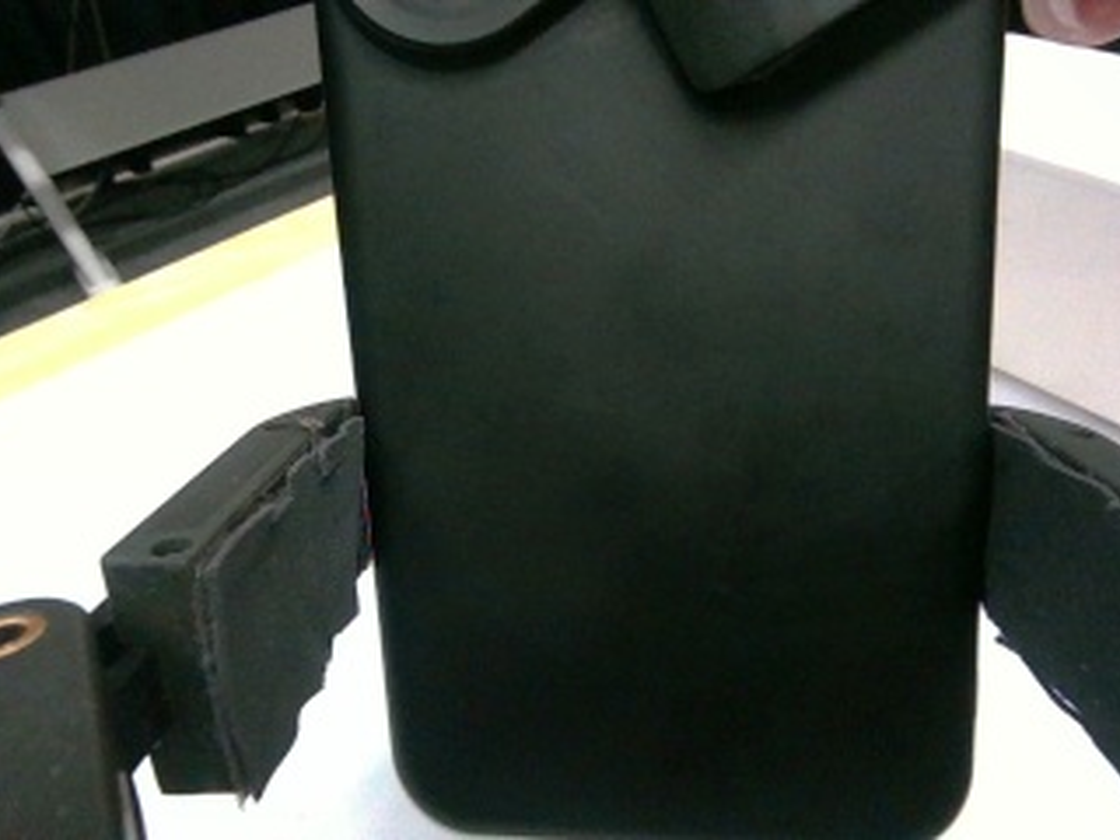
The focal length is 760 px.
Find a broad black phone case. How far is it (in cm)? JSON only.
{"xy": [663, 222], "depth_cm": 8.2}
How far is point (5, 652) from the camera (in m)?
0.06
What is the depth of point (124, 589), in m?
0.06
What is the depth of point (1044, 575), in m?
0.08
